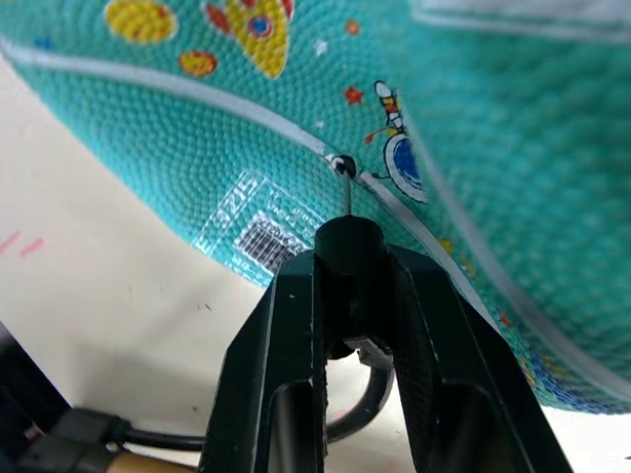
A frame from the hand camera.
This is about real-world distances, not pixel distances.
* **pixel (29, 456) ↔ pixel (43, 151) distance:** 15.0 centimetres
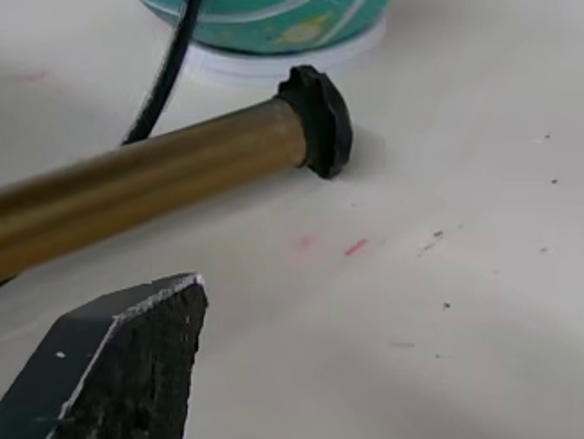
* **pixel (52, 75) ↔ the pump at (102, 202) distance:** 17.6 centimetres
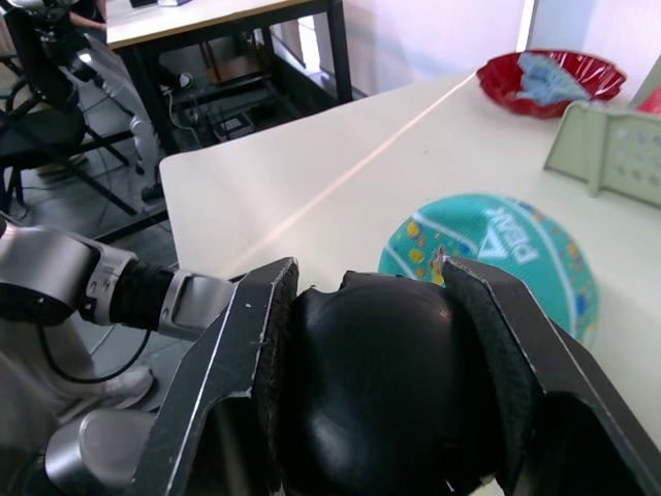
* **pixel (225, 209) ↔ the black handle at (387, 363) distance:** 58.2 centimetres
